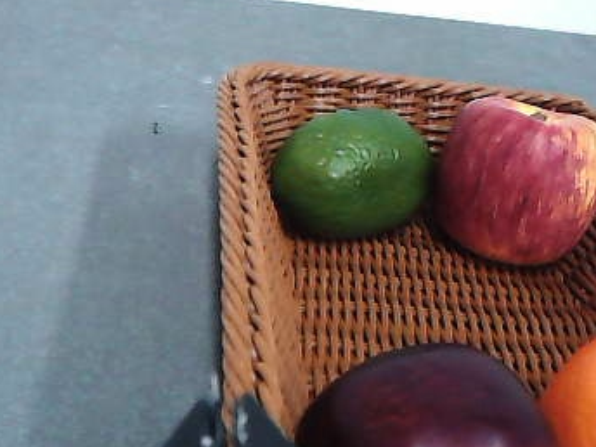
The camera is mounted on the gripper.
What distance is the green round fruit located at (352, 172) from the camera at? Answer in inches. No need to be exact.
~13 inches
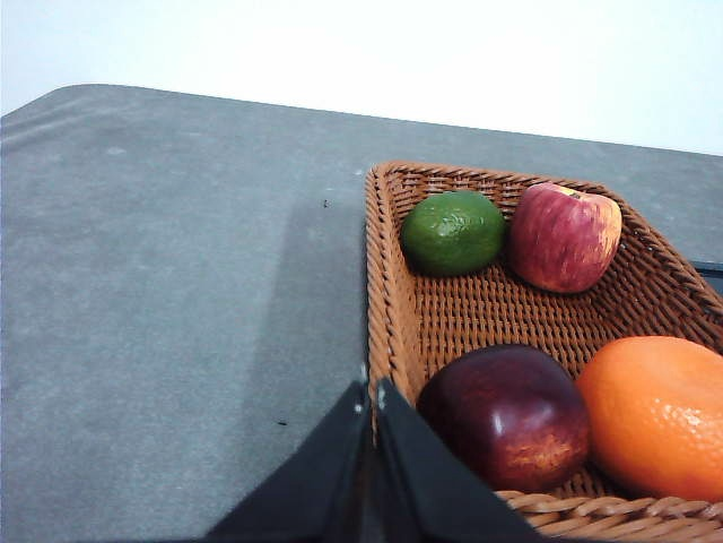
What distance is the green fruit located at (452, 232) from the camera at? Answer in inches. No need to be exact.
~13 inches
